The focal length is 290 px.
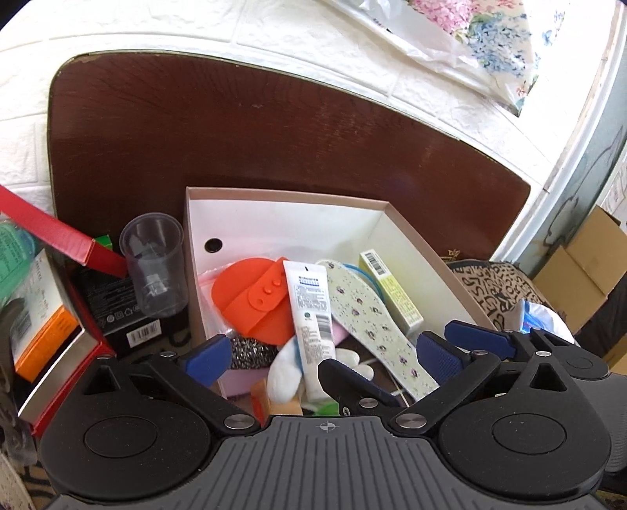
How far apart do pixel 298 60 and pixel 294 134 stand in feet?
0.27

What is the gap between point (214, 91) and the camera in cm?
21.9

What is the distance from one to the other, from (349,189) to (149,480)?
361mm

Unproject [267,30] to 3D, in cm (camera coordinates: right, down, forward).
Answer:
(-5.5, -22.6, 21.0)

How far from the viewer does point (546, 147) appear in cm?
55.9

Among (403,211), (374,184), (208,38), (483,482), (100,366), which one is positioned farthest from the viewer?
(403,211)

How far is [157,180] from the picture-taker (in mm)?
251

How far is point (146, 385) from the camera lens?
0.250 feet

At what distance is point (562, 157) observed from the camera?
0.62 meters

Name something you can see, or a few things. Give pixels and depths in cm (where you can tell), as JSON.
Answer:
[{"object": "clear plastic cup", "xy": [155, 263]}, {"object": "white tube", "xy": [311, 310], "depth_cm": 26.3}, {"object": "yellow-green carton", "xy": [392, 290], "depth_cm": 34.1}, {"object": "red lid", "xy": [59, 235]}, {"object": "black carton", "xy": [118, 310], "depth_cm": 21.4}, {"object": "open cardboard box", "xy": [274, 223], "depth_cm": 33.4}]

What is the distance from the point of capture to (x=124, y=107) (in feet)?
0.61

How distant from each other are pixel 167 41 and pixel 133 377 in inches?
10.65

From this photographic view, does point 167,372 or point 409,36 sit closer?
point 167,372

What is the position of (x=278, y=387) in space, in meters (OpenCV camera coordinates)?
(-0.034, 0.090, 0.204)

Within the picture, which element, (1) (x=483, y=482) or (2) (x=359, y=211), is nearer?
(1) (x=483, y=482)

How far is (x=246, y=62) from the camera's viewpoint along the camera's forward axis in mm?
226

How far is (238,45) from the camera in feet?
0.69

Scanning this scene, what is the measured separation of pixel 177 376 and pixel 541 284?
5.029ft
